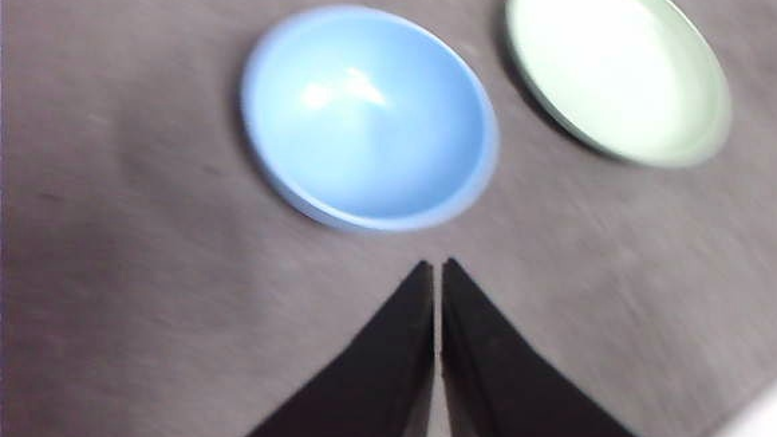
The fingertips would come level with the blue bowl located at (366, 115) after a forward move of 25 centimetres.
Moving straight along its axis, the tool tip reaches the level of the green plate located at (618, 56) after 39 centimetres.
With the gripper as reference, the green plate located at (618, 56) sits to the right.
